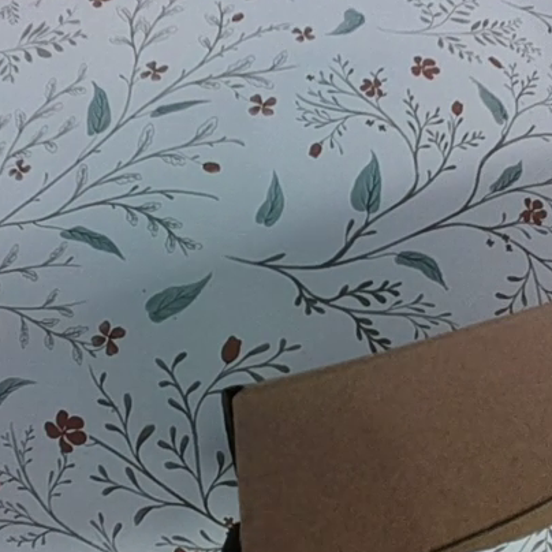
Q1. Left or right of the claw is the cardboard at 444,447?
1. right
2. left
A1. 1

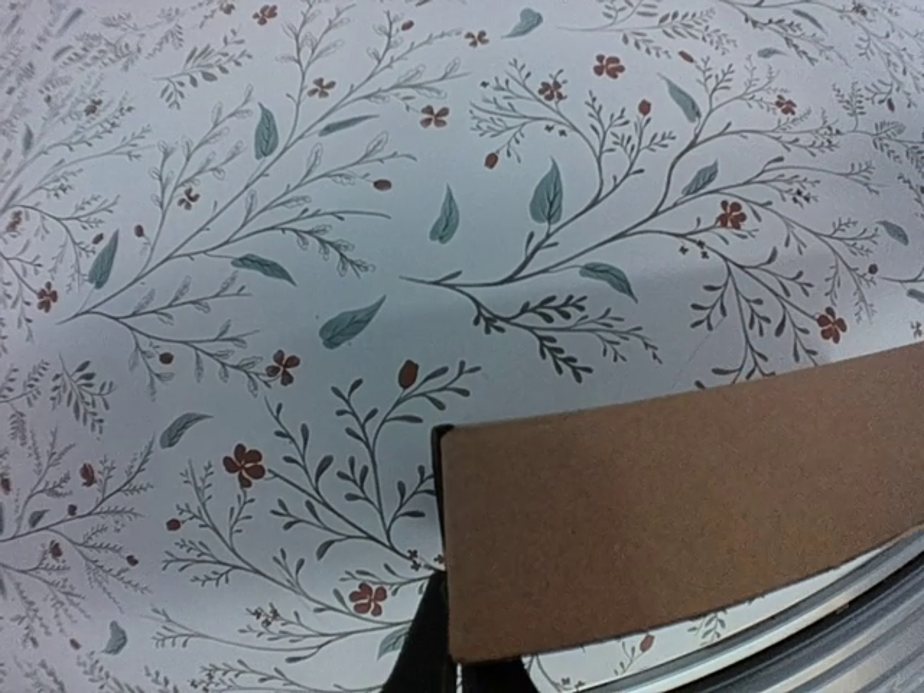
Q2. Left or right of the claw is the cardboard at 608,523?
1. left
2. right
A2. 2

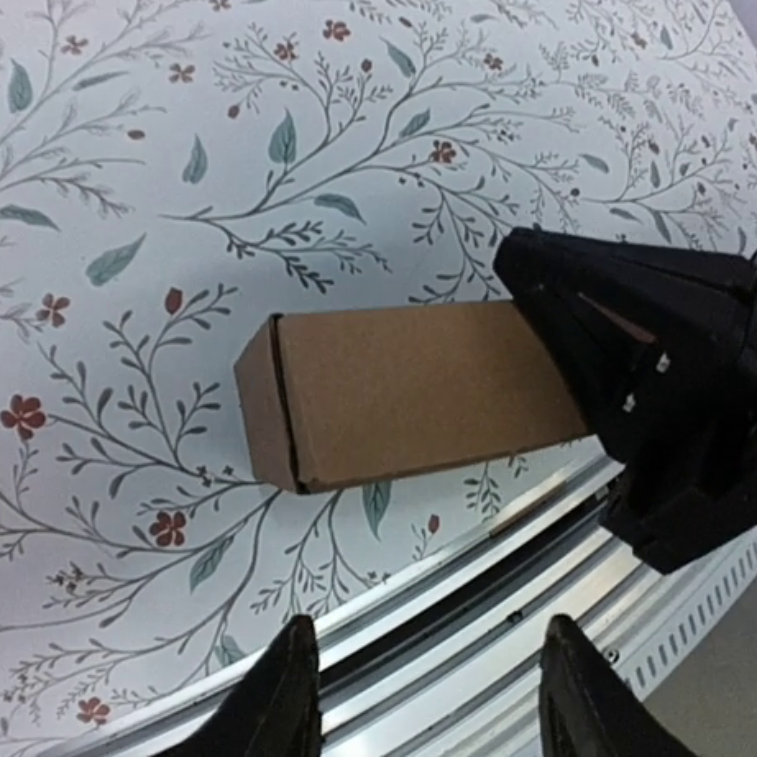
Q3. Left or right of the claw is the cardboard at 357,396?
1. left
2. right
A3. 1

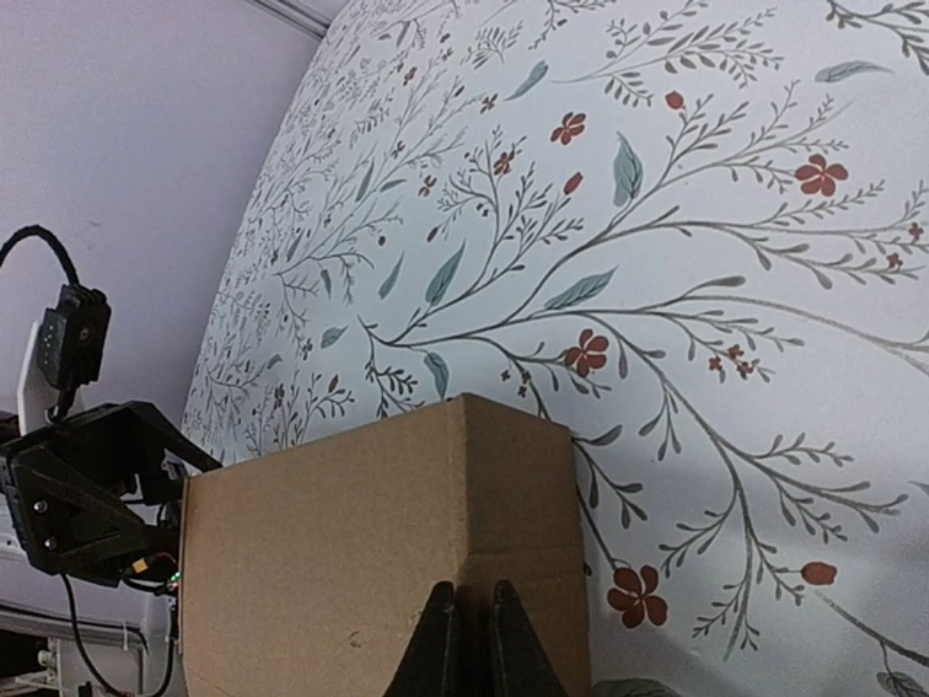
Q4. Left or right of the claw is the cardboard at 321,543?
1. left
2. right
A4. 1

